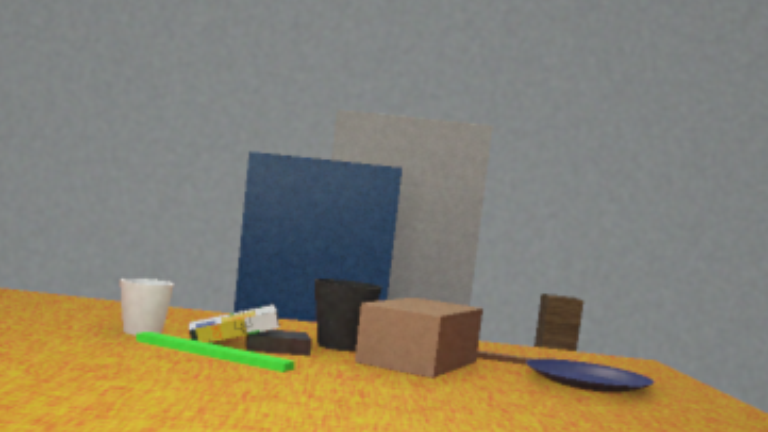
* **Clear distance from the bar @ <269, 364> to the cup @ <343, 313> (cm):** 13.8 cm
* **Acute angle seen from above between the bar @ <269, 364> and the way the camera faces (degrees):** 67°
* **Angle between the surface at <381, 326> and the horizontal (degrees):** 90°
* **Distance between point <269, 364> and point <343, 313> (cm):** 16.3 cm
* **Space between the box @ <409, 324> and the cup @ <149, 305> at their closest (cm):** 21.2 cm
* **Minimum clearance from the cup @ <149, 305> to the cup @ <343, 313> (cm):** 16.1 cm
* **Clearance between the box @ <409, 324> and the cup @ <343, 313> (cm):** 1.7 cm
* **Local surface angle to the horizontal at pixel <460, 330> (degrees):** 90°
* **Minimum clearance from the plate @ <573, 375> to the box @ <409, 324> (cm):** 6.0 cm
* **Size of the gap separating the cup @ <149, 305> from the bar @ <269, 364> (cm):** 2.0 cm
